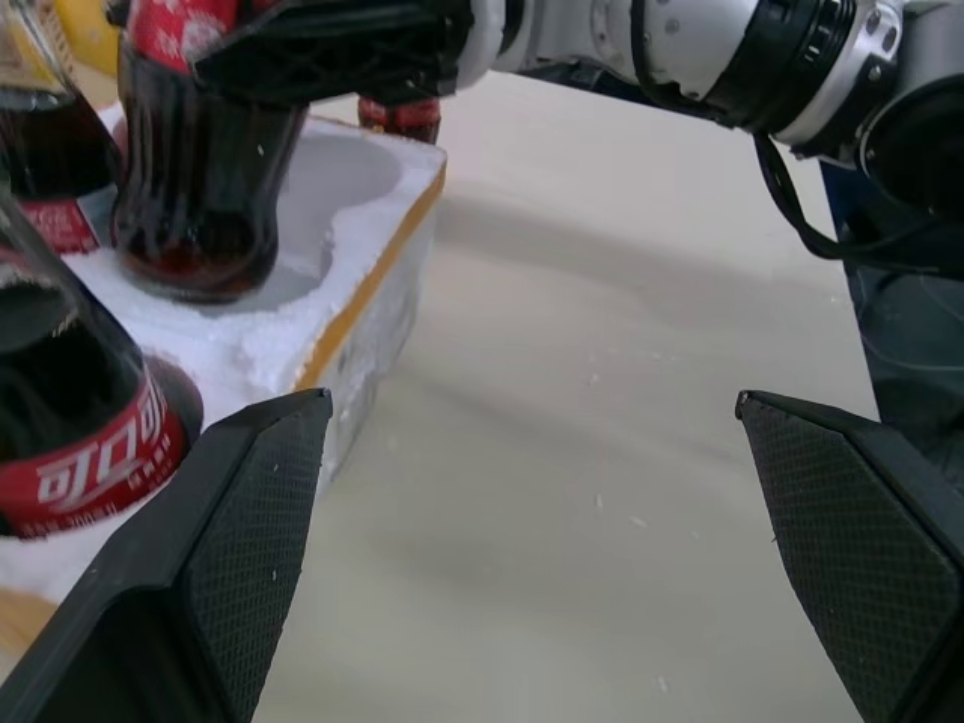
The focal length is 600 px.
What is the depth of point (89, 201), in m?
0.222
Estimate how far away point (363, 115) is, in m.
0.388
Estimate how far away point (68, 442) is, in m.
0.146
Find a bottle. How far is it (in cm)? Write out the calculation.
Pixel: (205, 158)
Endpoints: (127, 147), (291, 154)
Apparent size = √((291 − 127)² + (154 − 147)²) = 164 px
Actual size ≈ 5.4 cm
Distance from the camera = focal length × actual size ÷ apparent size = 600 × 5.4 ÷ 164 = 19.8 cm
